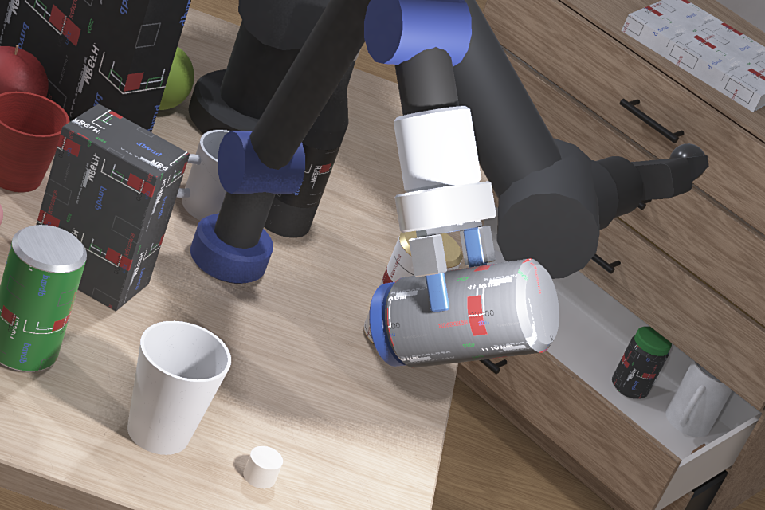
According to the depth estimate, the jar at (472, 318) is 1.47 m from the camera.
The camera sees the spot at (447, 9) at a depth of 1.49 m.
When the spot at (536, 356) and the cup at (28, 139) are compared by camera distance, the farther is the spot at (536, 356).
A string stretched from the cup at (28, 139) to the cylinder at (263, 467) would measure 0.44 m.
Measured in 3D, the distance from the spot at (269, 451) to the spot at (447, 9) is 0.43 m.
